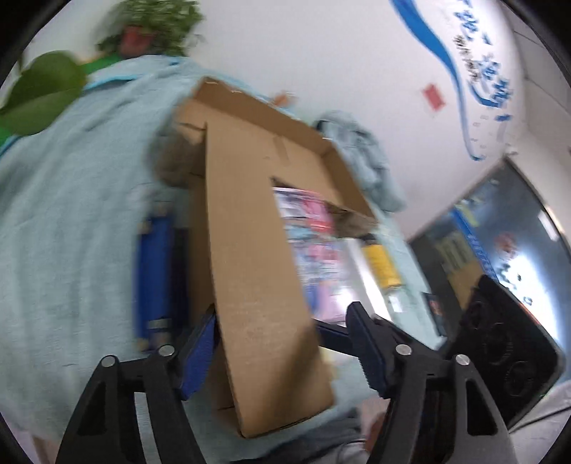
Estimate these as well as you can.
> Which one's further back, the spot at 459,142 or the spot at 281,154? Answer in a sentence.
In this photo, of the spot at 459,142 and the spot at 281,154, the more distant one is the spot at 459,142.
> Guess how far the spot at 463,196 is from the lens. Round it. Answer in a sentence.
The picture puts the spot at 463,196 at a depth of 2.01 meters.
> Tell me the distance from the viewpoint to the spot at 333,66. Round it. Answer in a sentence.
The range from the camera to the spot at 333,66 is 0.83 meters.
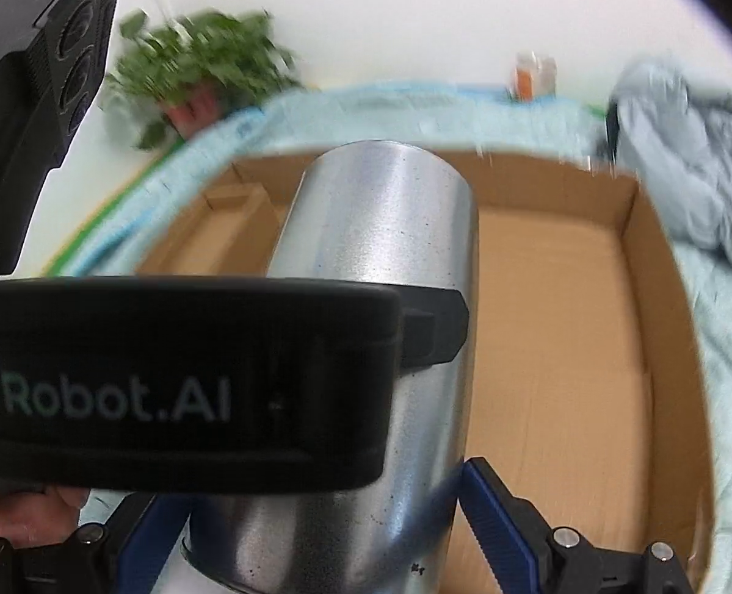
> Which one's further back, the spot at 569,202 or the spot at 453,333? Answer in a sentence.
In this photo, of the spot at 569,202 and the spot at 453,333, the more distant one is the spot at 569,202.
> Guess how far the spot at 123,232 is from the lens. Round it. Answer in a sentence.
The picture puts the spot at 123,232 at a depth of 0.48 meters.
> Tell me the distance from the viewpoint to the spot at 598,242. Round it. Answer in a sentence.
The range from the camera to the spot at 598,242 is 0.33 meters.
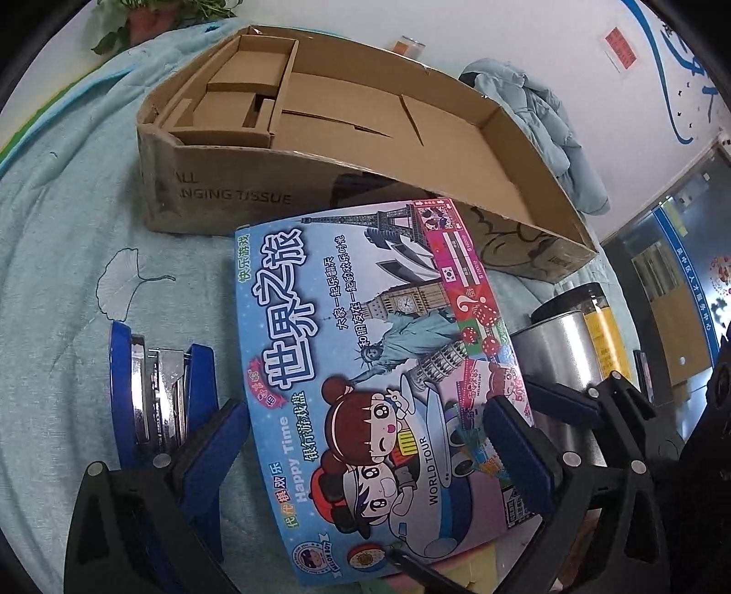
> Guess how far the spot at 553,263 is from the lens. Round it. Answer in a sentence.
The picture puts the spot at 553,263 at a depth of 0.25 meters.
> Tell me the distance from the viewpoint to the spot at 401,231. Round it. Answer in a sentence.
The range from the camera to the spot at 401,231 is 0.14 meters.
